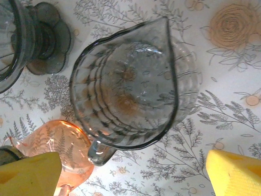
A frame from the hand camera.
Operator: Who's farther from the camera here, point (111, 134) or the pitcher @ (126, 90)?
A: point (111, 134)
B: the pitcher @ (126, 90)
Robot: B
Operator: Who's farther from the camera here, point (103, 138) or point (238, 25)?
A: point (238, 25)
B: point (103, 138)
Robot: A
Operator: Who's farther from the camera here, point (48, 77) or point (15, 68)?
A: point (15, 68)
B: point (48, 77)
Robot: B
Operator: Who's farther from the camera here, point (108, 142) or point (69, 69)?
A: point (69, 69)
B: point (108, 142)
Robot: A
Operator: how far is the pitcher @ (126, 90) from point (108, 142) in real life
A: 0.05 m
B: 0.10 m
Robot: B
